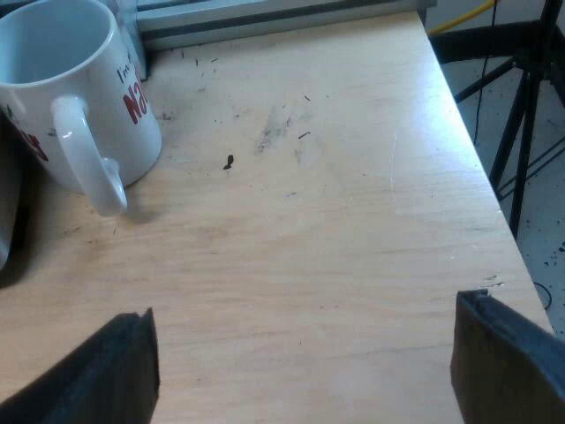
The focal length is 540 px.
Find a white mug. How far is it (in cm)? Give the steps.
Pixel: (73, 97)
Edges: (19, 131), (139, 82)
Size in pixels = sqrt((139 - 19)^2 + (131 - 82)^2) = 130 px
Physical size: about 7.5 cm
Depth = focal length * physical size / size in pixels = 540 * 7.5 / 130 = 31.2 cm
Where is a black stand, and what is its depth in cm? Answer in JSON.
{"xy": [531, 55], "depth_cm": 86.3}
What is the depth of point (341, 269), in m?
0.315
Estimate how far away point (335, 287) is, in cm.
30.8
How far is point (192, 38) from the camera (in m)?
0.437
